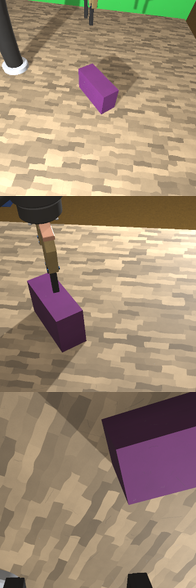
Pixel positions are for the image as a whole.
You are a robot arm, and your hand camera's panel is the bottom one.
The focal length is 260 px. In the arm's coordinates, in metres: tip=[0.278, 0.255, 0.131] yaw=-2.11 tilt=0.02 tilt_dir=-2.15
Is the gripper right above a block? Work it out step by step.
Block: pixel (176, 443)
Going straight down, the gripper lands at: (66, 425)
Offset right in the image ≈ 0.082 m
Offset up in the image ≈ 0.006 m (measured parallel to the ground, though from here the point appears below the landing spot)
Image right, in the arm's axes = (cos(yaw), sin(yaw)) = (cos(-2.11), sin(-2.11)) = (-0.513, -0.858)
Image up, in the arm's axes = (-sin(yaw), cos(yaw)) = (0.858, -0.513)
Move = offset right × image right + offset up × image up = 0.082 × (-0.513, -0.858) + 0.006 × (0.858, -0.513) = (-0.037, -0.073) m
New position = tip + move = (0.278, 0.255) + (-0.037, -0.073) = (0.241, 0.182) m
Length of the move = √((-0.037)² + (-0.073)²) = 0.082 m
Lined up (within 0.02 m)? 0.082 ≥ 0.02, so no
